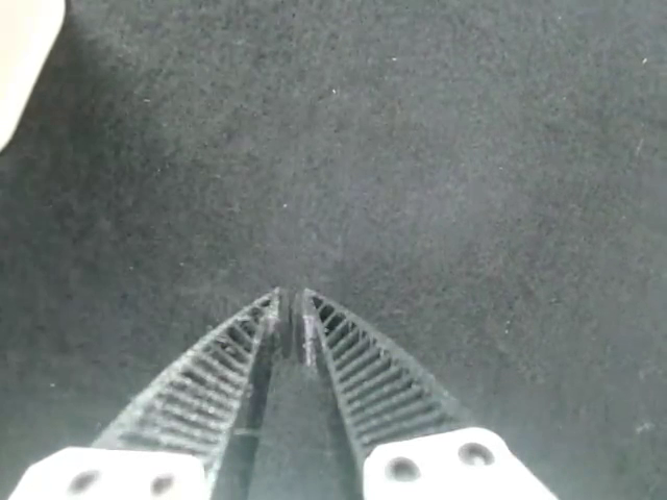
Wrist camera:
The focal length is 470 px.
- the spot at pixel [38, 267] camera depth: 15.1cm
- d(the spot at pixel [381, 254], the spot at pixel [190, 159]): 7.3cm
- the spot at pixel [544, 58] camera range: 17.6cm
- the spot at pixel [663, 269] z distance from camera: 18.3cm
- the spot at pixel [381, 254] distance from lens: 16.7cm
